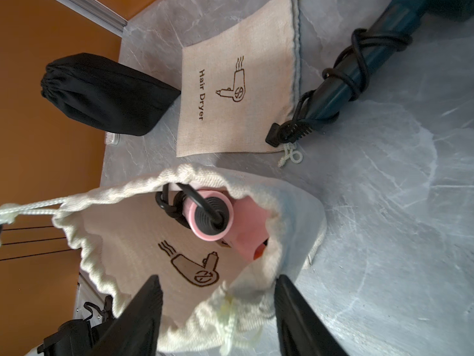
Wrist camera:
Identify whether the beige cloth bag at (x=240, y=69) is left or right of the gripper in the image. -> right
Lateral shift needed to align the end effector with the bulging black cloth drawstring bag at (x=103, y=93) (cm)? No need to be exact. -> left: 20 centimetres
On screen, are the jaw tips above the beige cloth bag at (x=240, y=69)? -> no
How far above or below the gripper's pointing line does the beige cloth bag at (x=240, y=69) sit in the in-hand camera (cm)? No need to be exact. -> up: 6 centimetres
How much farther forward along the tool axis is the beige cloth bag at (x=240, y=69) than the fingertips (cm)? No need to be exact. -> 32 centimetres
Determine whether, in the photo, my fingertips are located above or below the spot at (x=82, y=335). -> above
